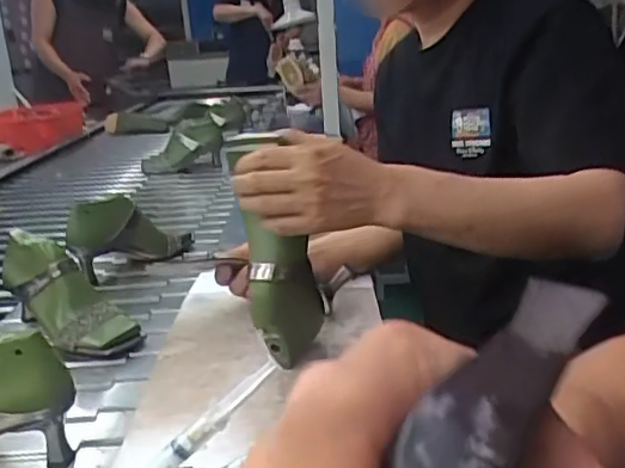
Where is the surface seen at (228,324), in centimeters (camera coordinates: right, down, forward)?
(-10.4, 11.3, 86.4)

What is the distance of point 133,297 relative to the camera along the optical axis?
43.26 inches

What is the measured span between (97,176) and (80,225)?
0.99 m

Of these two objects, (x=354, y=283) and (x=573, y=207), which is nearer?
(x=573, y=207)

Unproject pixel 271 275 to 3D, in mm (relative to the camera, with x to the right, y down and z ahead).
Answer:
(-39, 40, 670)

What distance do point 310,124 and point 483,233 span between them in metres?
1.97

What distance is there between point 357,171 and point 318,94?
7.088ft

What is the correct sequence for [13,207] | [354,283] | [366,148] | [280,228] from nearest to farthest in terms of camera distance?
1. [280,228]
2. [354,283]
3. [13,207]
4. [366,148]

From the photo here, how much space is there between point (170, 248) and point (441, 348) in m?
1.16

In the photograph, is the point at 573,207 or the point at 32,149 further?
the point at 32,149

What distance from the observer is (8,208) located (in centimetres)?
183.9

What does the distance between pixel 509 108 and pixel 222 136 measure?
1.55 metres

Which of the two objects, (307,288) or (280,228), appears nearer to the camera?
(280,228)

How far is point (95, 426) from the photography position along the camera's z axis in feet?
2.49

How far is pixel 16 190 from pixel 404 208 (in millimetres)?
1726

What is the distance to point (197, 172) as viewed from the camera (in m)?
2.07

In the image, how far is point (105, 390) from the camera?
829 mm

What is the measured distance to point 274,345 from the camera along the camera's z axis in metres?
0.72

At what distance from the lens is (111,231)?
1.21m

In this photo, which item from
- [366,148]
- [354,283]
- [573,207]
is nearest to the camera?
[573,207]

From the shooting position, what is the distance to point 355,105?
2.88 meters

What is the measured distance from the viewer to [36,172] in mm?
2179

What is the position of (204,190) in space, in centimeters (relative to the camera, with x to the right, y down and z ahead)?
(-28.9, -11.8, 186.5)
